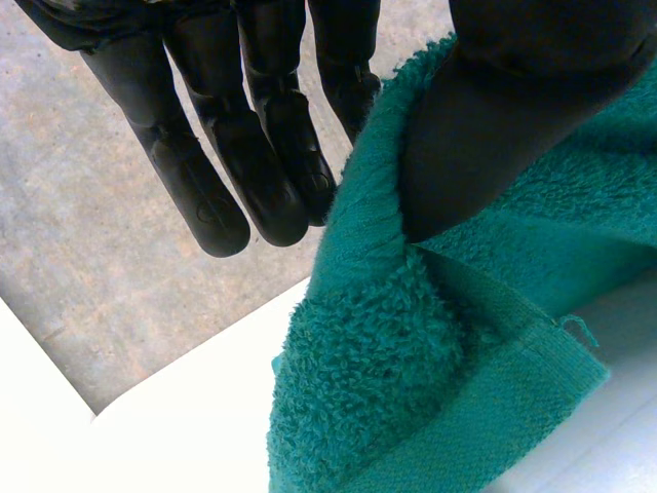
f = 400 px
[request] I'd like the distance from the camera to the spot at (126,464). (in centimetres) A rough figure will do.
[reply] 43 centimetres
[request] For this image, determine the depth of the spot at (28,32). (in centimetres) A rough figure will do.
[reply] 56 centimetres
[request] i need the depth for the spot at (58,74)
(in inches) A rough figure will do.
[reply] 22 inches
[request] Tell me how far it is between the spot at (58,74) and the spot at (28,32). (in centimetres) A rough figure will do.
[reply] 6 centimetres
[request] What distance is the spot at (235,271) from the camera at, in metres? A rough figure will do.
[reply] 0.66 metres
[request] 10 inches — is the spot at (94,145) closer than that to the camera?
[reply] Nope
